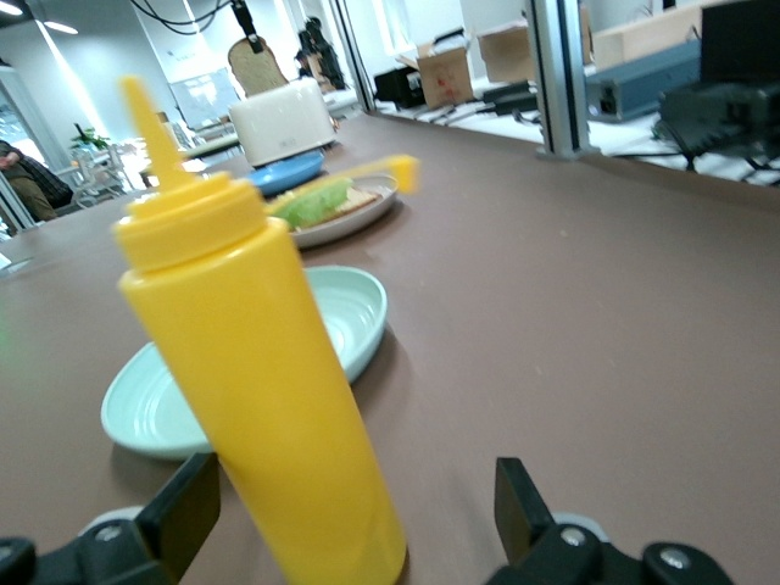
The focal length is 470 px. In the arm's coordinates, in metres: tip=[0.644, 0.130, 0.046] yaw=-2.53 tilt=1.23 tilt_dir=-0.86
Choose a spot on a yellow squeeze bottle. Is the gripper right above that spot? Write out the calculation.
Yellow squeeze bottle: at (215, 285)
Spot straight below the gripper: (362, 466)
Error right in the image ≈ -0.006 m
Error up in the image ≈ -0.024 m (as if seen from straight overhead; perspective puts the point's pixel above the landing spot)
Image right, in the arm's axes = (cos(yaw), sin(yaw)) = (cos(-2.53), sin(-2.53)) = (-0.819, -0.574)
Image up, in the arm's axes = (-sin(yaw), cos(yaw)) = (0.574, -0.819)
Move = error right * image right + error up * image up = -0.006 * (-0.819, -0.574) + (-0.024) * (0.574, -0.819) = (-0.009, 0.023) m
Goal = tip + move = (0.644, 0.130) + (-0.009, 0.023) = (0.635, 0.153) m
Distance to move = sqrt((-0.009)^2 + 0.023^2) = 0.025 m
Lined up (within 0.02 m)? 0.025 >= 0.02, so no
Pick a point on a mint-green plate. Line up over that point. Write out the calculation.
Mint-green plate: at (148, 417)
Spot straight below the gripper: (362, 466)
Error right in the image ≈ -0.159 m
Error up in the image ≈ 0.114 m
Image right, in the arm's axes = (cos(yaw), sin(yaw)) = (cos(-2.53), sin(-2.53)) = (-0.819, -0.574)
Image up, in the arm's axes = (-sin(yaw), cos(yaw)) = (0.574, -0.819)
Move = error right * image right + error up * image up = -0.159 * (-0.819, -0.574) + 0.114 * (0.574, -0.819) = (0.196, -0.002) m
Goal = tip + move = (0.644, 0.130) + (0.196, -0.002) = (0.840, 0.128) m
Distance to move = sqrt(0.196^2 + (-0.002)^2) = 0.196 m
Lined up to begin with (within 0.02 m)? 0.196 >= 0.02, so no
